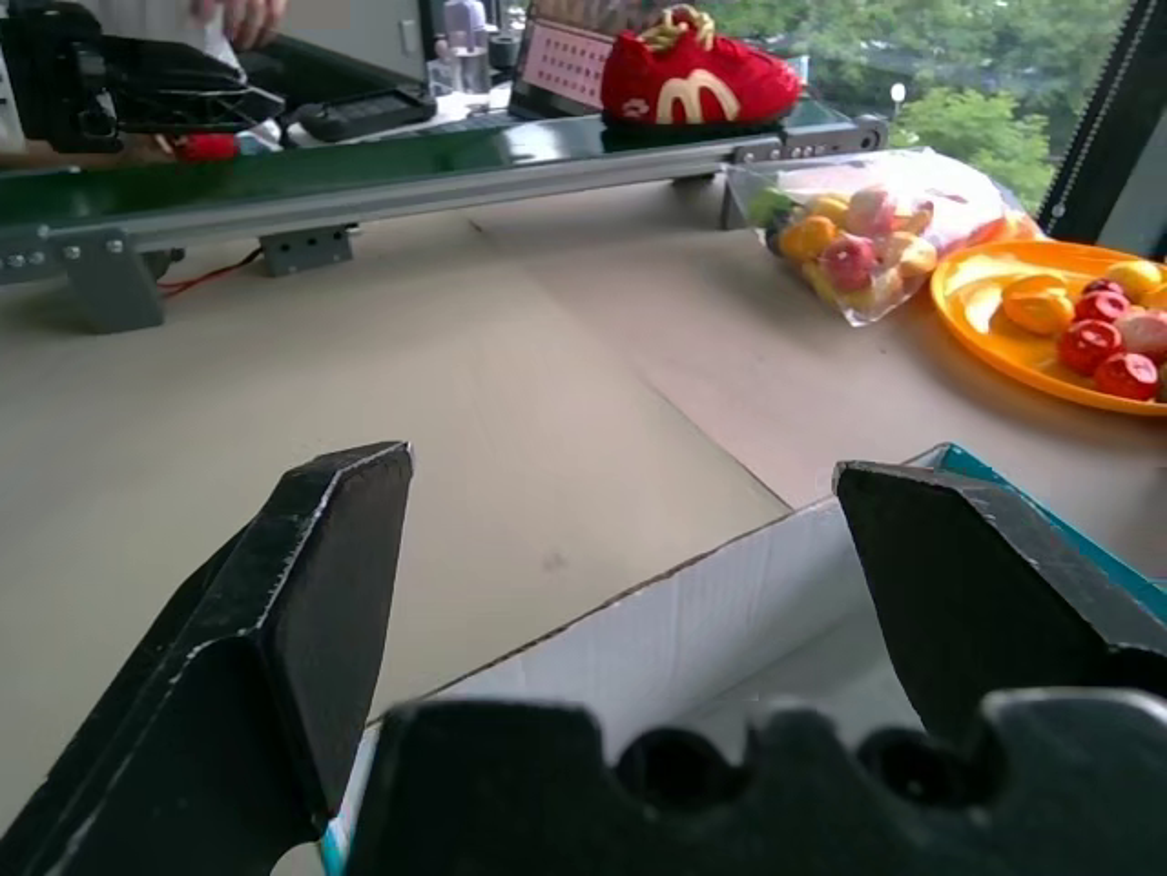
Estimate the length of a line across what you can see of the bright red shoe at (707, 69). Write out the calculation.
True span ≈ 14.7 cm
Opposite edges: (606, 64), (796, 74)
Span in pixels = √((796 - 606)² + (74 - 64)²) = 190 px
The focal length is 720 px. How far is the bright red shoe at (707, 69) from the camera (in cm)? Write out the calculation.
Depth = focal length × true span / span in pixels = 720 × 14.7 / 190 = 55.7 cm
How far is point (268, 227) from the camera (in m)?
0.427
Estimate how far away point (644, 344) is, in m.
0.457
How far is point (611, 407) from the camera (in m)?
0.405
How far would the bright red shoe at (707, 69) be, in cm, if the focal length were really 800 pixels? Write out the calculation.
Depth = focal length × true span / span in pixels = 800 × 14.7 / 190 = 61.9 cm
